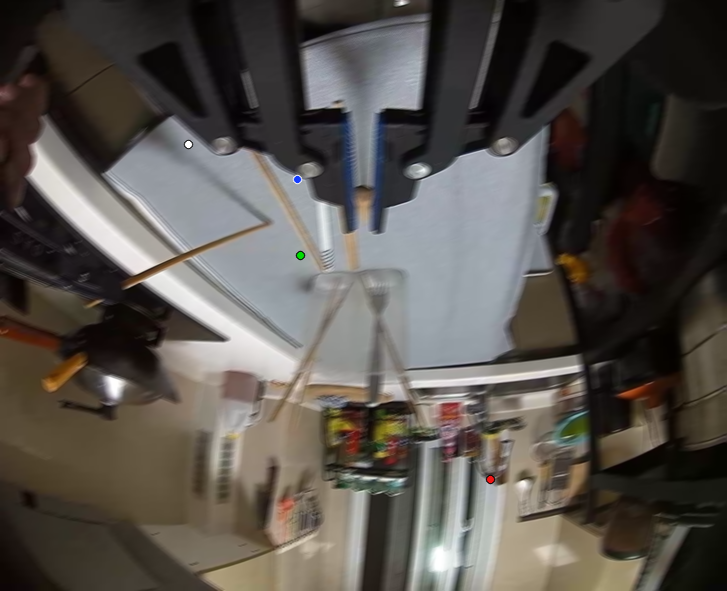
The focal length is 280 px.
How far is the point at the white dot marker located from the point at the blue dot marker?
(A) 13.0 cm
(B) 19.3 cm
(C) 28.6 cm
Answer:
A
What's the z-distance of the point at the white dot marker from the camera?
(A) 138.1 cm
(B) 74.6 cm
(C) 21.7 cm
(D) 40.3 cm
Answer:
C
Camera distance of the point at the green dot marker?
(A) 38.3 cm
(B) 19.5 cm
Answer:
A
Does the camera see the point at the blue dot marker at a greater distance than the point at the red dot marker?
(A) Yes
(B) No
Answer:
B
